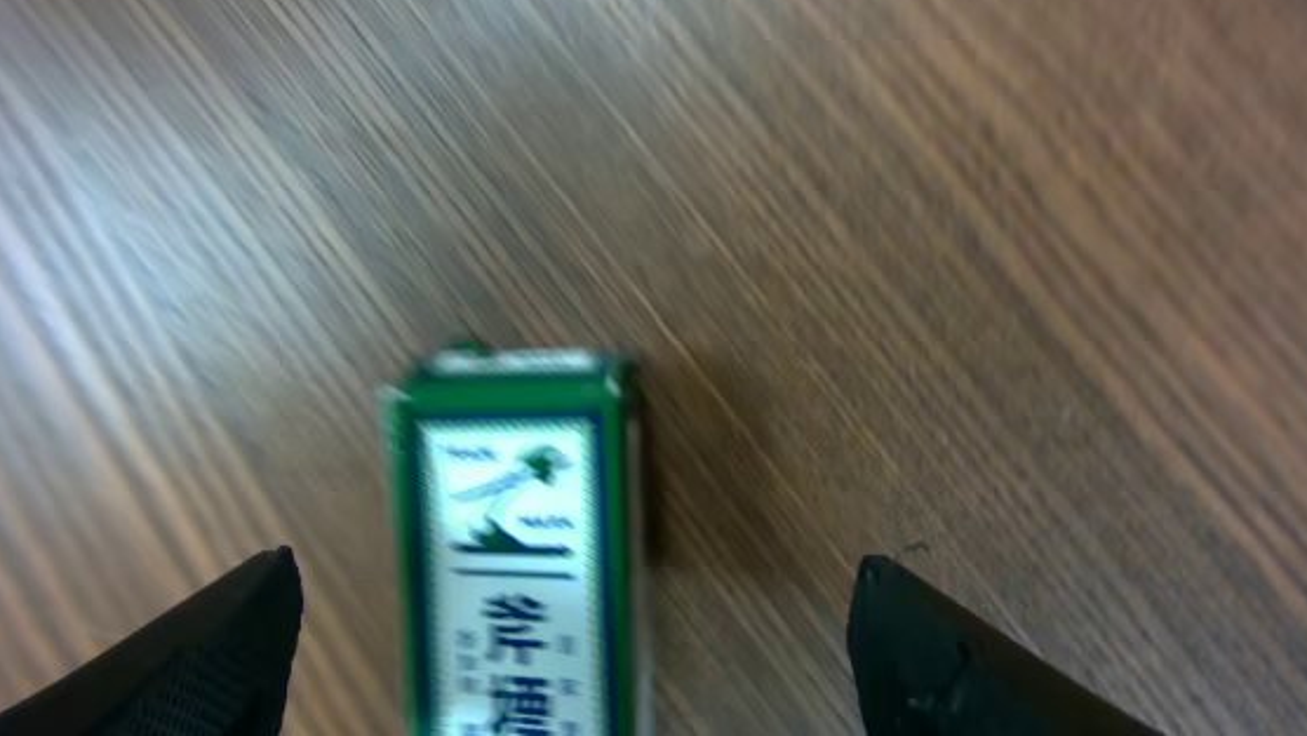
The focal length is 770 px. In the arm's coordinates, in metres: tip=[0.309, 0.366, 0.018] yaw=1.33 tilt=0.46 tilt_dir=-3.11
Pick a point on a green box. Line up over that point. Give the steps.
Green box: pixel (511, 422)
Going straight down, the gripper lands at: (574, 583)
Error right in the image: about -0.008 m
Error up in the image: about 0.021 m
Image right, in the arm's axes = (cos(yaw), sin(yaw)) = (cos(1.33), sin(1.33)) = (0.238, 0.971)
Image up, in the arm's axes = (-sin(yaw), cos(yaw)) = (-0.971, 0.238)
Move = error right * image right + error up * image up = -0.008 * (0.238, 0.971) + 0.021 * (-0.971, 0.238) = (-0.022, -0.003) m
Target = tip + move = (0.309, 0.366) + (-0.022, -0.003) = (0.287, 0.363) m
Distance to move = sqrt((-0.022)^2 + (-0.003)^2) = 0.022 m
Lined up to begin with (within 0.02 m)? 0.022 >= 0.02, so no
